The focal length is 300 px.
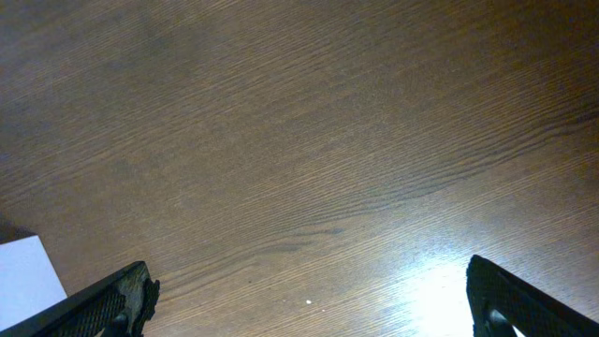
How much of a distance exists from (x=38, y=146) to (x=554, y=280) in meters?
0.593

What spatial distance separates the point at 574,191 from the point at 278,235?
323mm

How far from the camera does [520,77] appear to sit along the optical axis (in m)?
0.324

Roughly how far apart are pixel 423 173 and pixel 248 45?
0.778 feet

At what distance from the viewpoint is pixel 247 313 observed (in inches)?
13.30

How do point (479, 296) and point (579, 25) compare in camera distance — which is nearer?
point (479, 296)

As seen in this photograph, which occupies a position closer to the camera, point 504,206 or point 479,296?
point 479,296

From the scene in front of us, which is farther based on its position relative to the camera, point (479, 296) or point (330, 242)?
point (330, 242)

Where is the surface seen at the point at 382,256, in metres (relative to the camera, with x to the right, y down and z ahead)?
(0.094, 0.097, 0.332)

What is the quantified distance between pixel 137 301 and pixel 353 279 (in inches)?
11.18

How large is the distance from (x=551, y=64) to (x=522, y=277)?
0.233m

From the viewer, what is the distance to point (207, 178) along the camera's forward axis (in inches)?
13.26

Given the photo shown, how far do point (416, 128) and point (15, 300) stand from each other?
43.9cm

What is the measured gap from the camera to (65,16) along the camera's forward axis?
0.339m

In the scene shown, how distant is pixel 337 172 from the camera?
1.089 ft

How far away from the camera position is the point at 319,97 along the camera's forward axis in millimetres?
331

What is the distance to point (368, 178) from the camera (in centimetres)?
33.1

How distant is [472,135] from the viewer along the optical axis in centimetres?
32.7

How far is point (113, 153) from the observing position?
34.0cm

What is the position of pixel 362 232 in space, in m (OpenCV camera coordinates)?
(0.072, 0.071, 0.332)

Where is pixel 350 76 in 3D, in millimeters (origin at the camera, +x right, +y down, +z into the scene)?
(58, -99, 330)
